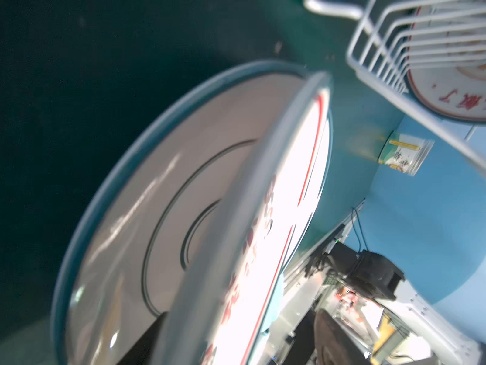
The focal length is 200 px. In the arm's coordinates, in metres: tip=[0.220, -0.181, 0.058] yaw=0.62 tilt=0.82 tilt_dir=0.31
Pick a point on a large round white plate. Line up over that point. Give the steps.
Large round white plate: at (106, 292)
Where the gripper would land: (183, 259)
Offset right in the picture ~ -0.036 m
Offset up in the picture ~ 0.018 m, after correcting for the viewing angle (in raw pixels, the point is below the landing spot)
Picture right, in the arm's axes = (cos(yaw), sin(yaw)) = (cos(0.62), sin(0.62)) = (0.814, 0.581)
Picture up, in the arm's axes = (-sin(yaw), cos(yaw)) = (-0.581, 0.814)
Move = offset right * picture right + offset up * picture up = -0.036 * (0.814, 0.581) + 0.018 * (-0.581, 0.814) = (-0.040, -0.006) m
New position = tip + move = (0.220, -0.181) + (-0.040, -0.006) = (0.180, -0.187) m
Distance to move = sqrt((-0.040)**2 + (-0.006)**2) = 0.040 m
Lined up already (within 0.02 m)? 0.040 >= 0.02, so no
